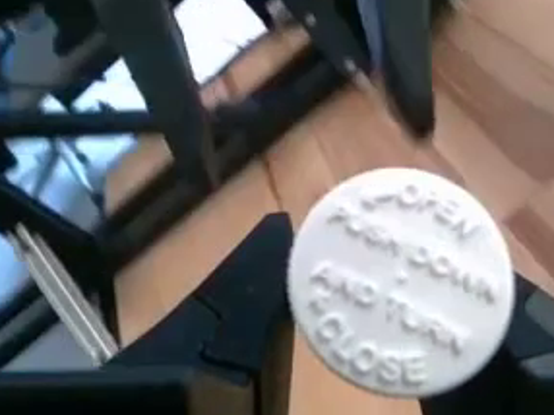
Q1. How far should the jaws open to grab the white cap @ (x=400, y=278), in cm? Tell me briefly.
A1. Somewhere near 2.3 cm.

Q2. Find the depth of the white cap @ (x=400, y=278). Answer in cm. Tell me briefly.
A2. 6.5 cm from the camera.

